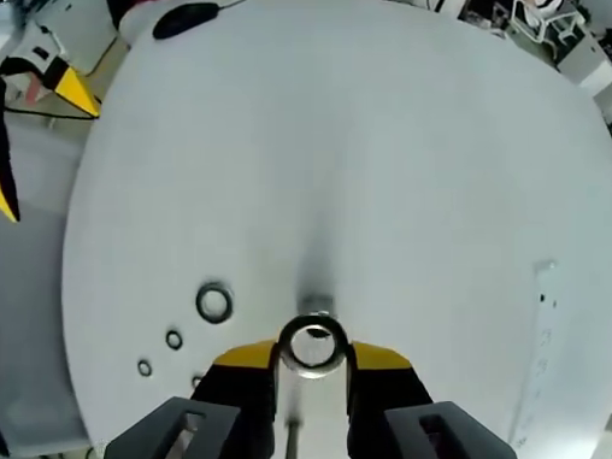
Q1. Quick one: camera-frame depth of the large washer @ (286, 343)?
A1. 4.6 inches

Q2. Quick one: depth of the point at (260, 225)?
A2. 8.4 inches

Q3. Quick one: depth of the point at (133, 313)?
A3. 7.8 inches

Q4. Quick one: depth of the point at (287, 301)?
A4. 7.9 inches

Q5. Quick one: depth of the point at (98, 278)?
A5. 8.0 inches

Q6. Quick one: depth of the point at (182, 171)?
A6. 8.8 inches

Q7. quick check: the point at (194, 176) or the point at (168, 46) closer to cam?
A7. the point at (194, 176)

